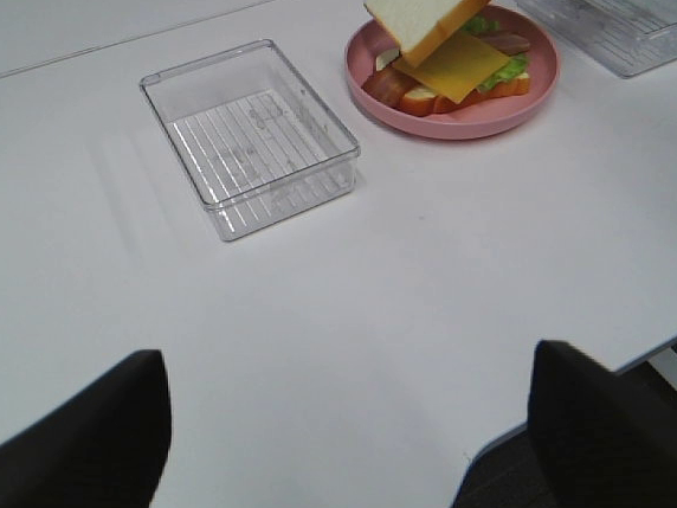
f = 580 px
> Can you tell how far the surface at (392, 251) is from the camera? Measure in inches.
The depth is 18.0 inches.
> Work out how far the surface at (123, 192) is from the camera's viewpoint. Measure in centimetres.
It's roughly 51.2 centimetres from the lens.
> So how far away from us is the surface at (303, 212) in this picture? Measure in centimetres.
That's 48.7 centimetres.
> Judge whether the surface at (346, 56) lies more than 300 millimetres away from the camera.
yep
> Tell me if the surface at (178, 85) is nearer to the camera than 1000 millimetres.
yep
